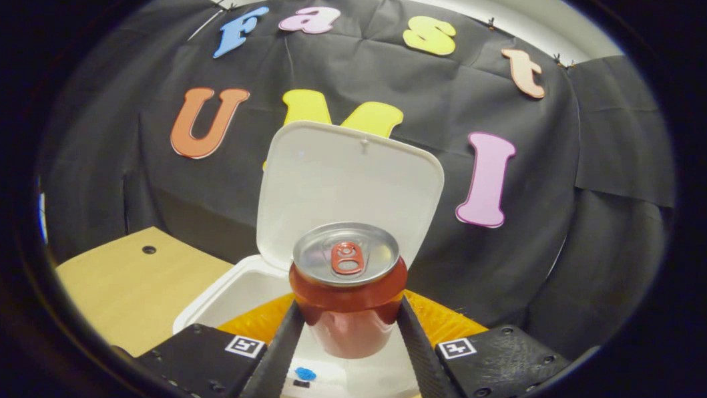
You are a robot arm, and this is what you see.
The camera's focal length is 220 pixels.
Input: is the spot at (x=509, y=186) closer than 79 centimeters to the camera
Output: yes
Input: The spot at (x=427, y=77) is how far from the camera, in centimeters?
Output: 51.4
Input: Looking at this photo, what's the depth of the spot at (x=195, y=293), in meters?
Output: 0.396
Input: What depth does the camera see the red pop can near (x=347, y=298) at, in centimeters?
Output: 9.1
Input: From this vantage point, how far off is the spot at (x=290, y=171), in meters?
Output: 0.207
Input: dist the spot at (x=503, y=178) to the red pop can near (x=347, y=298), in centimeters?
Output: 59.4
